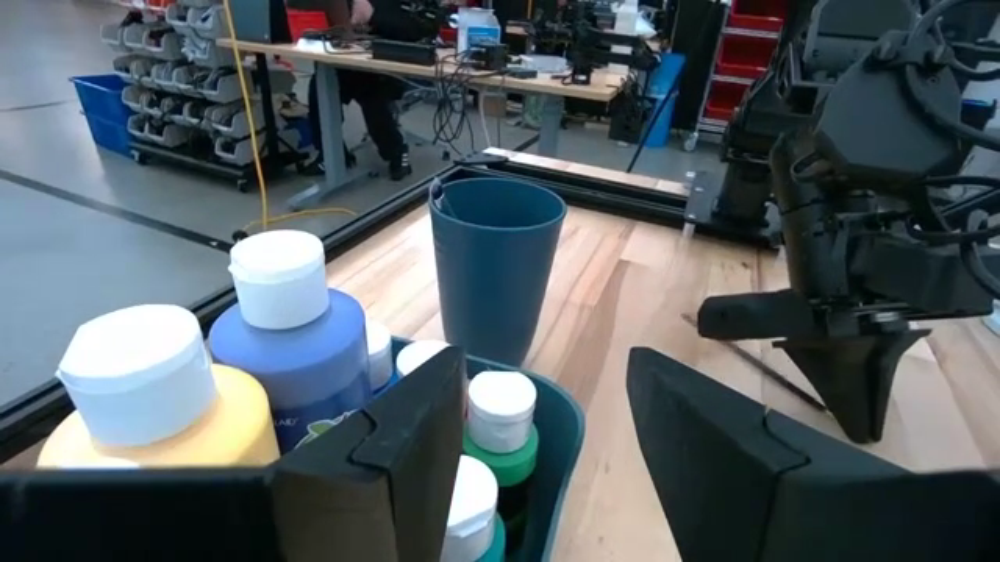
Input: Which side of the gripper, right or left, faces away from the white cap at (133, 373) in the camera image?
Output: right
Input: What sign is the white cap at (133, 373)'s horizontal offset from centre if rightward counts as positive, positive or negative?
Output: negative
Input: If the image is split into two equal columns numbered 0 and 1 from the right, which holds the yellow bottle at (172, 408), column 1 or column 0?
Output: column 1
